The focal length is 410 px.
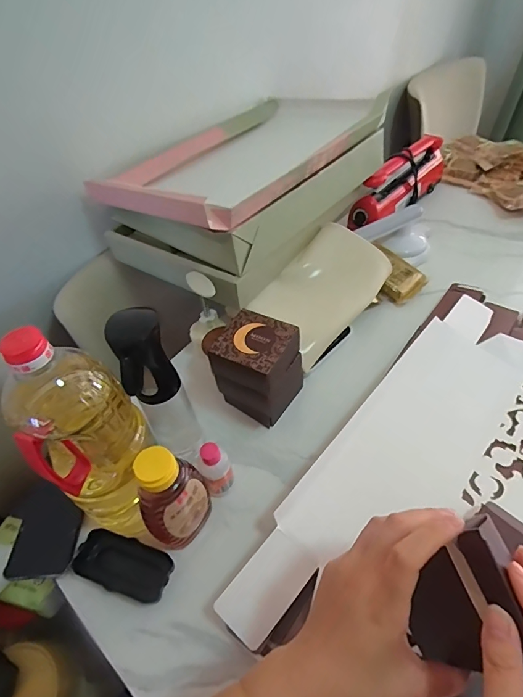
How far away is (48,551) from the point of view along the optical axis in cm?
48.5

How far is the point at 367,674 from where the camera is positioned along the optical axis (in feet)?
0.83

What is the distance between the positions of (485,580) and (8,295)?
2.312 feet

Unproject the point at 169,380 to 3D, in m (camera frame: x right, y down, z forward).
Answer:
(-0.100, 0.035, 0.445)

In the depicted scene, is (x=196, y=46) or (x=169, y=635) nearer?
(x=169, y=635)

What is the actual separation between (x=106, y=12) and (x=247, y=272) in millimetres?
335

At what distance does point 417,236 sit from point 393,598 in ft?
2.31

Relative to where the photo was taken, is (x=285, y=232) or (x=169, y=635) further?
(x=285, y=232)

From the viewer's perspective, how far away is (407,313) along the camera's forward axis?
0.71 metres

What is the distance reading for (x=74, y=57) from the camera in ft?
1.41

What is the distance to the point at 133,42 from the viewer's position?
20.85 inches

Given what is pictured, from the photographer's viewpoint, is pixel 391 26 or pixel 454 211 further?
pixel 391 26

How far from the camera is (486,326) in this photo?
2.072 ft

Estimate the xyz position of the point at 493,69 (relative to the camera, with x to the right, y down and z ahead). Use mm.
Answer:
(898, -1083, 1576)

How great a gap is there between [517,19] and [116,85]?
5.320ft

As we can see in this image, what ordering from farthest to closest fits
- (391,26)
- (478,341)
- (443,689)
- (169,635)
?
1. (391,26)
2. (478,341)
3. (169,635)
4. (443,689)

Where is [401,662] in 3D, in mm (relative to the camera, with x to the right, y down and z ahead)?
(89, 200, 258)

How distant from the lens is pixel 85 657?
1.953 feet

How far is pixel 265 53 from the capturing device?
2.691ft

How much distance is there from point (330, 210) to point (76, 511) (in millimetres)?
610

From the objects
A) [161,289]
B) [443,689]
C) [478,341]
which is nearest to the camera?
[443,689]

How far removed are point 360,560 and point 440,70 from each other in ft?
5.13

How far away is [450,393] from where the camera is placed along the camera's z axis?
0.55m
